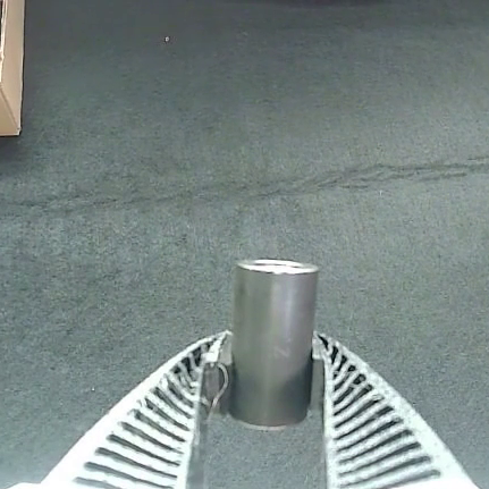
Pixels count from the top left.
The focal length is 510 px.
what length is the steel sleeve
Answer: Around 3.8 cm, longest side.
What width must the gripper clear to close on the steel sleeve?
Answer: roughly 1.8 cm
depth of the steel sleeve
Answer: 11.5 cm, roughly.
